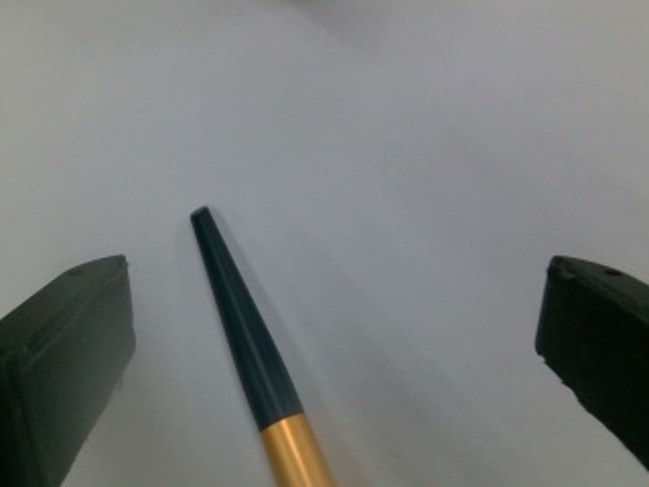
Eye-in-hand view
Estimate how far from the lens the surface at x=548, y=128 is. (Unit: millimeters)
Close to 216mm.

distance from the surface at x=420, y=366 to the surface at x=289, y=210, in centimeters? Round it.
roughly 8cm

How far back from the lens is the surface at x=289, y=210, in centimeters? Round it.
Around 20cm.

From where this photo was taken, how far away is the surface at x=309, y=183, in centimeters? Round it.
It's roughly 20cm from the lens.

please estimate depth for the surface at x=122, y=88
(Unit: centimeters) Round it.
23cm or so.

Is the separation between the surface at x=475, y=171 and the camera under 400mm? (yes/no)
Yes

